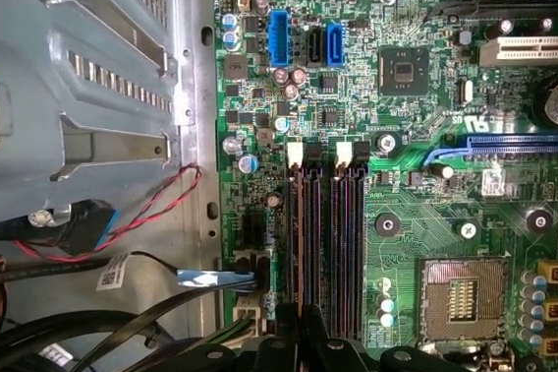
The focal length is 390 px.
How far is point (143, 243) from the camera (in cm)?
19.8
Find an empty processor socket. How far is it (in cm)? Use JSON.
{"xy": [462, 296], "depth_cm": 19.1}
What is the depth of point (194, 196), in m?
0.195
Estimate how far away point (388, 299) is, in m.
0.189
